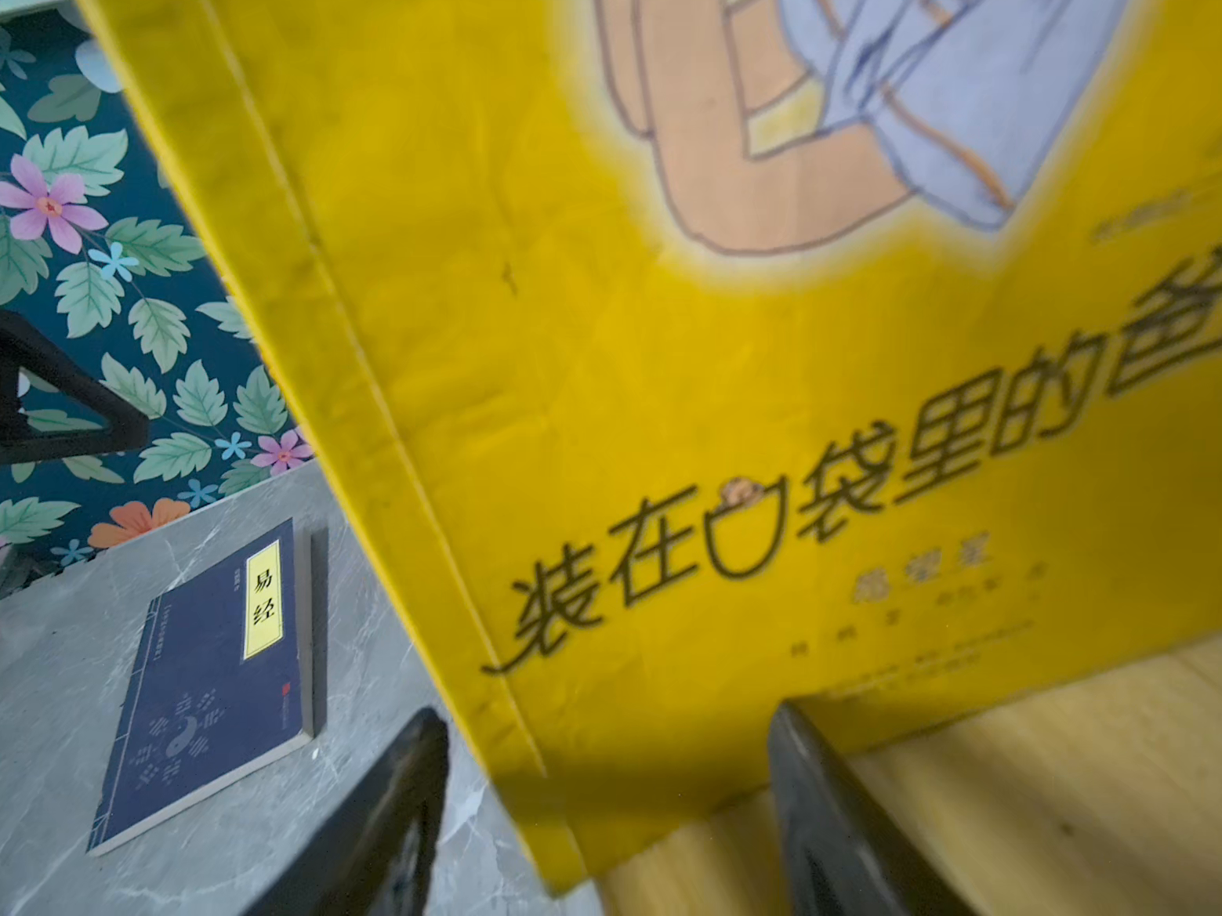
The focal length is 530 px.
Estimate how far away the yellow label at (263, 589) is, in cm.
44.0
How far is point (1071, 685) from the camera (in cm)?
10.7
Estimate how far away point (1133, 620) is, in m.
0.102
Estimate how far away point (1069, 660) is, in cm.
10.4
